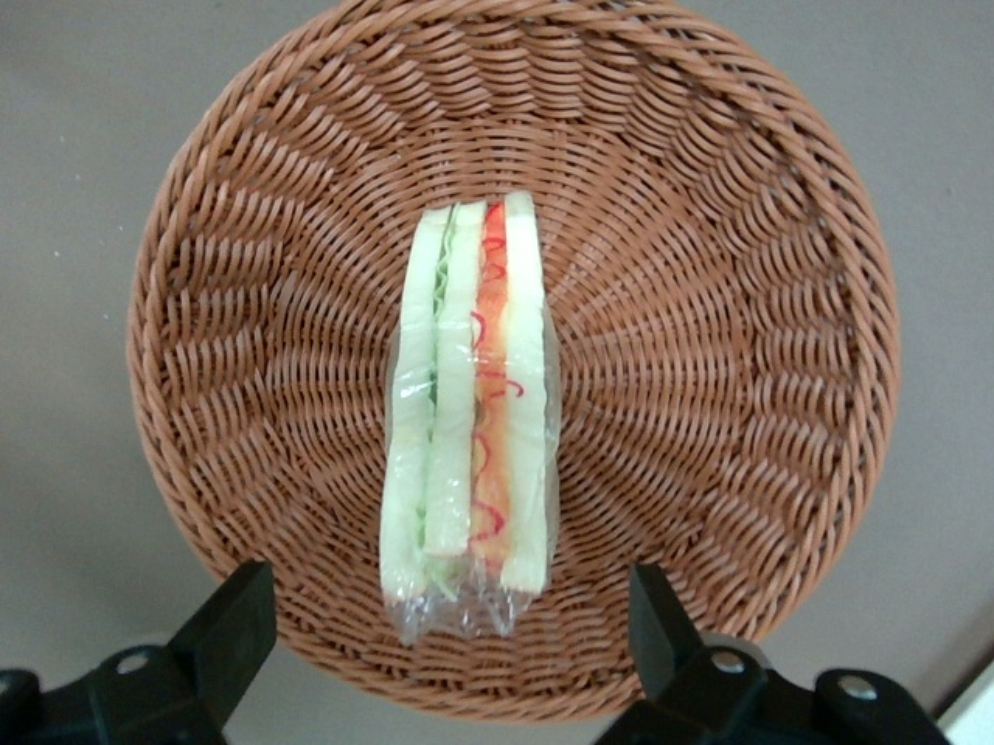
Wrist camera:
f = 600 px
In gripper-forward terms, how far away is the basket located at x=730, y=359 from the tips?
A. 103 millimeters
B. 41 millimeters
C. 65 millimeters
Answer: A. 103 millimeters
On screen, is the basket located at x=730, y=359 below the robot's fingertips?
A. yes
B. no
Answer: B. no
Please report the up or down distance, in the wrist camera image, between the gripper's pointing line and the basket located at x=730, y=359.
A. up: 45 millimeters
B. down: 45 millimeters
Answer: A. up: 45 millimeters
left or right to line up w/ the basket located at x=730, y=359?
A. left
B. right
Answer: B. right
